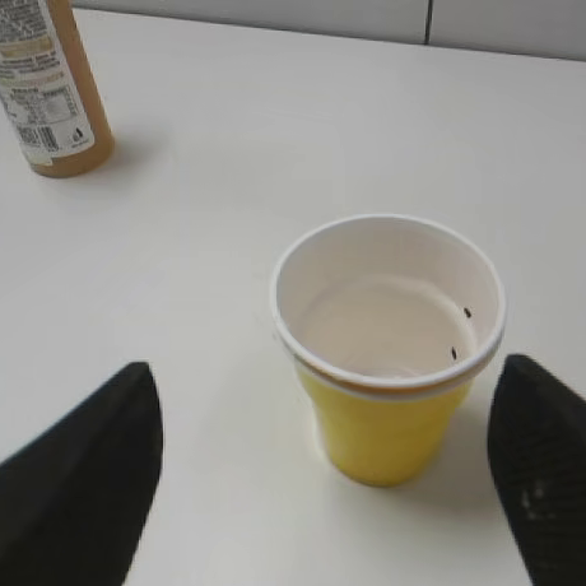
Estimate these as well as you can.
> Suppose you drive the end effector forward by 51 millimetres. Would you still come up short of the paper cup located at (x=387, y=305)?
yes
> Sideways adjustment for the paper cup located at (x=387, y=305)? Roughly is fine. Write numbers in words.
right twenty-three millimetres
